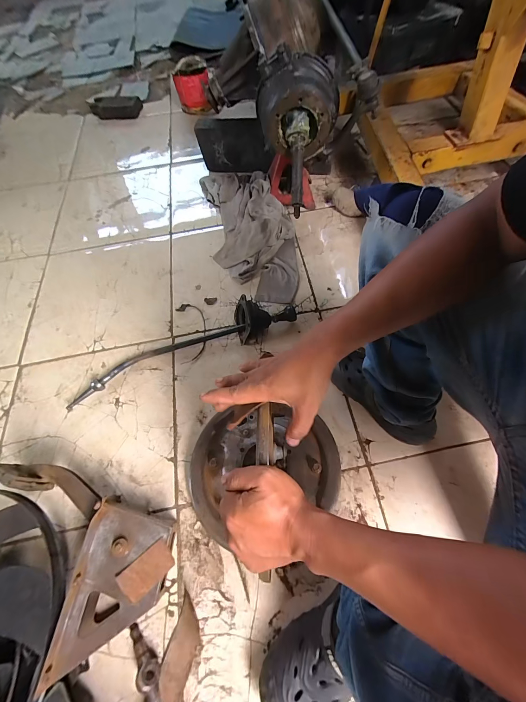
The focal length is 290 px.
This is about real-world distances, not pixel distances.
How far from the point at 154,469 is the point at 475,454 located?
67.3 centimetres

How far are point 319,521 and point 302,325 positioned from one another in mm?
541

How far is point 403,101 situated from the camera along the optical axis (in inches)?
36.74

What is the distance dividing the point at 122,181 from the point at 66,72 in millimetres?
893

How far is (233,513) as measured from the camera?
0.290m

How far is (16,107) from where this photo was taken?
123.9cm

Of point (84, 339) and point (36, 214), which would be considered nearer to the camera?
point (84, 339)

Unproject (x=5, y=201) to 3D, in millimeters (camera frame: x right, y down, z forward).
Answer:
(-868, -514, 1005)

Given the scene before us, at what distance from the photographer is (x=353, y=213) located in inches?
33.64

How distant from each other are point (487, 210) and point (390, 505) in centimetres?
53.7

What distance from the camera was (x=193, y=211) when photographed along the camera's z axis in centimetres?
97.2

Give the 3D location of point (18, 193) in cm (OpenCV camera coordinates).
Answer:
(-84.3, -55.1, 102.4)

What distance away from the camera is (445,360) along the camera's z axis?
378 millimetres

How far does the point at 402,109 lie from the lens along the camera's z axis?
3.235 feet

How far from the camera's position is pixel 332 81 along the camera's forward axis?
589 mm

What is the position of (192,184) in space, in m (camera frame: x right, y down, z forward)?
(-0.254, -0.616, 1.041)

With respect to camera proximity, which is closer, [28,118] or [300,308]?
[300,308]

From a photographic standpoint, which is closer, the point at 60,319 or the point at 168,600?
the point at 168,600

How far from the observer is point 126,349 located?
30.05 inches

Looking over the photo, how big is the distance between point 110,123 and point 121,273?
2.579ft

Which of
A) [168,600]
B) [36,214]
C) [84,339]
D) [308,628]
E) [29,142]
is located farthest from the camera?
[29,142]

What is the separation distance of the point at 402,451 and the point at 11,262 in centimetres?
119.0

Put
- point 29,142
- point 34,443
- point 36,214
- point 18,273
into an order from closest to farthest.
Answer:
1. point 34,443
2. point 18,273
3. point 36,214
4. point 29,142
